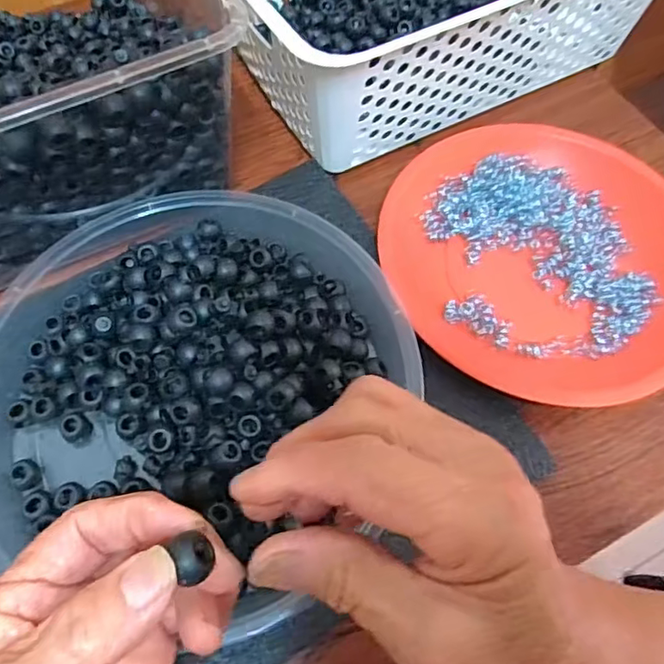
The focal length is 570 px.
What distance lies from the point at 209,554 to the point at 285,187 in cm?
26.2

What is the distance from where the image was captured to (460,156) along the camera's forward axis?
0.393 meters

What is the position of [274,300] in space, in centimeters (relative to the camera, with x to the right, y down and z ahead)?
(-3.3, -1.9, 32.7)

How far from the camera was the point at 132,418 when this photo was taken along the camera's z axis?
304mm

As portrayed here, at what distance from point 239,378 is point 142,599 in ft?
0.443

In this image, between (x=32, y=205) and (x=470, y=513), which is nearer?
(x=470, y=513)

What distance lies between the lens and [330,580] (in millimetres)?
178

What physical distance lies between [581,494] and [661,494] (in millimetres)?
45

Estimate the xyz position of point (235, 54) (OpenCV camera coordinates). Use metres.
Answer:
(-0.079, -0.226, 0.440)

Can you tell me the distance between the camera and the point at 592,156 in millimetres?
389

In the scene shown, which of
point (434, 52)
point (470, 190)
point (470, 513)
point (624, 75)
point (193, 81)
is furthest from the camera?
point (624, 75)

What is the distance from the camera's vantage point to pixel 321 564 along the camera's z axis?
179 millimetres

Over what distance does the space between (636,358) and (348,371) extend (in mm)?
167

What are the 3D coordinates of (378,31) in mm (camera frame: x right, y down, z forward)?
(35, -233, 424)

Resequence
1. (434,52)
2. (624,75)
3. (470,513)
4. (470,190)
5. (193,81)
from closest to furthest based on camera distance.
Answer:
(470,513) → (193,81) → (434,52) → (470,190) → (624,75)

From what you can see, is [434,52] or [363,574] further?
[434,52]

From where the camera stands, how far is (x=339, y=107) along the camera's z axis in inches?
13.15

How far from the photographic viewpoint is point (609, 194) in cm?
38.3

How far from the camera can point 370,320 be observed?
1.103 ft

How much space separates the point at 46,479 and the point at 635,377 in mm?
326

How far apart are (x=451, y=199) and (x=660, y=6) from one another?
0.871 meters

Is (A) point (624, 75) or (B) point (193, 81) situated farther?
(A) point (624, 75)

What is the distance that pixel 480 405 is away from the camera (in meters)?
0.324
